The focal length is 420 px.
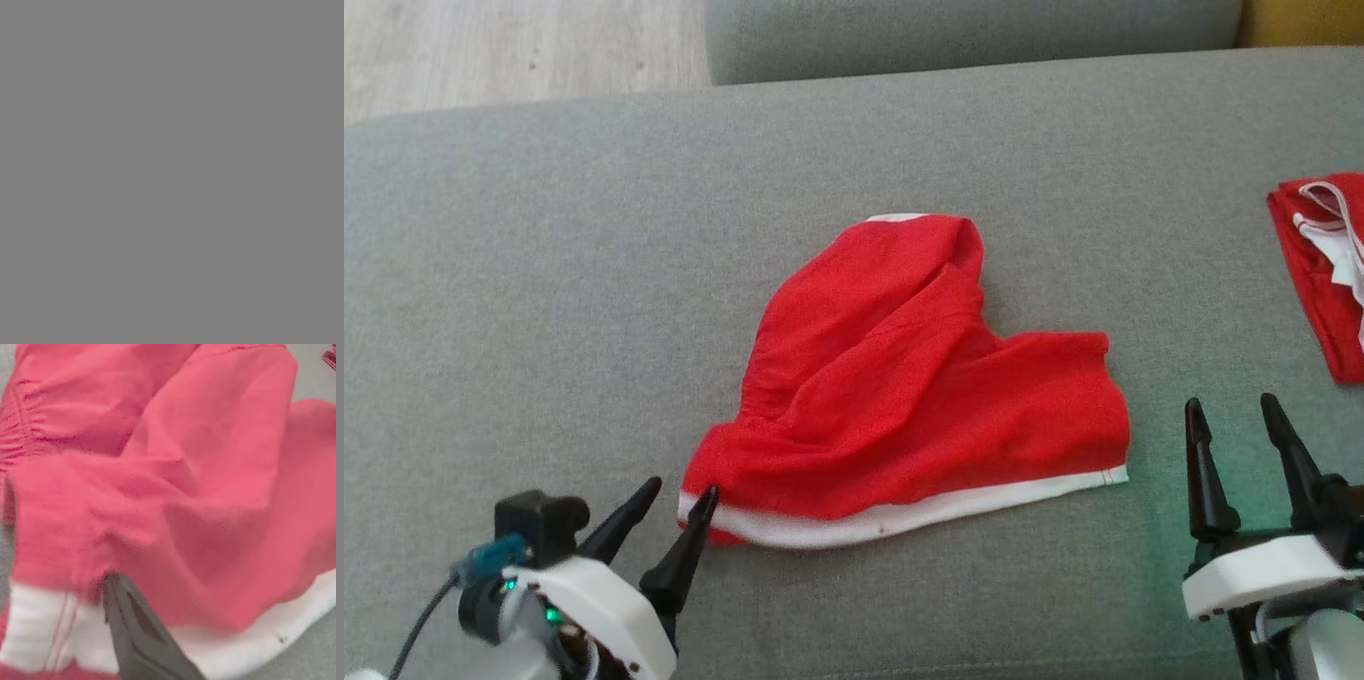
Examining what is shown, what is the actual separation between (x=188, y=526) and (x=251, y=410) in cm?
8.7

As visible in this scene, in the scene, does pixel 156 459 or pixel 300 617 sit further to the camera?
pixel 300 617

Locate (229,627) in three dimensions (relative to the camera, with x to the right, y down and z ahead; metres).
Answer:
(0.023, 0.045, 0.176)

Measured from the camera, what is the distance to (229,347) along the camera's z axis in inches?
8.97

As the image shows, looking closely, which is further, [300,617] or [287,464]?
[287,464]

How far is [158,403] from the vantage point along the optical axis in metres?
0.182

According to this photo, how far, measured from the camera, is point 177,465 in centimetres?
16.7

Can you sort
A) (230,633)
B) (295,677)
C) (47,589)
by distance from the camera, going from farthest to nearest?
(295,677) → (230,633) → (47,589)

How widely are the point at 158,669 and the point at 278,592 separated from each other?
12.6 cm

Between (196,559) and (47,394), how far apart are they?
0.290 feet

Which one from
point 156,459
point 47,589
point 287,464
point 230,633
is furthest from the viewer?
point 287,464

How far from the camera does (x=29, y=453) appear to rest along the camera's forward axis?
16.8cm

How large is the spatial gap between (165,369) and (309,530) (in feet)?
0.334

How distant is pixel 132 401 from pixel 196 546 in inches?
2.65

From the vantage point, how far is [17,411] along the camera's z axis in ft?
0.564

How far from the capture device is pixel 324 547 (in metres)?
0.238

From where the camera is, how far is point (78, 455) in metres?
0.131

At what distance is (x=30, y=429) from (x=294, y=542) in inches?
5.09

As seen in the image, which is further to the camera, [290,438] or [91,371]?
[290,438]

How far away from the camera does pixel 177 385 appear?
0.637 feet

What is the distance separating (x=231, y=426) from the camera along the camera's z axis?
21.2 centimetres

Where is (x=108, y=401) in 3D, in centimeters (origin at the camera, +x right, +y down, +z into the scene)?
(-2.4, -4.6, 18.1)

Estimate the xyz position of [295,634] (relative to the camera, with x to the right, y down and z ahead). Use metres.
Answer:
(0.055, 0.055, 0.213)
